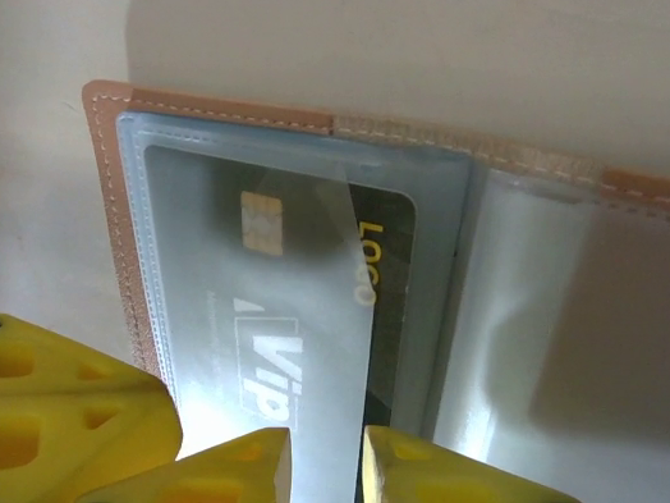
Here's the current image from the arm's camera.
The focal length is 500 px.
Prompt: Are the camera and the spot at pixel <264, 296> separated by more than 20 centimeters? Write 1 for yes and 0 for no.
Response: 0

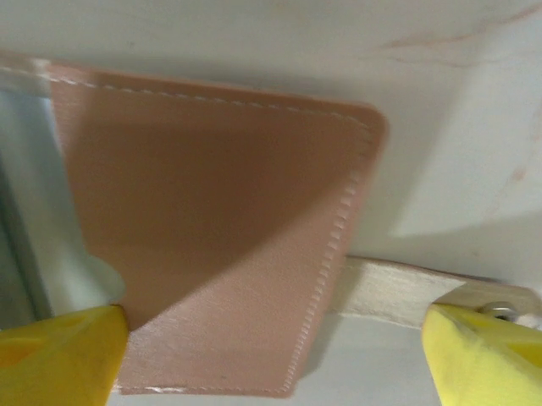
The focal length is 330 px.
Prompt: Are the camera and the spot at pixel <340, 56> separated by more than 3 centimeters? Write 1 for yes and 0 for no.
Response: 1

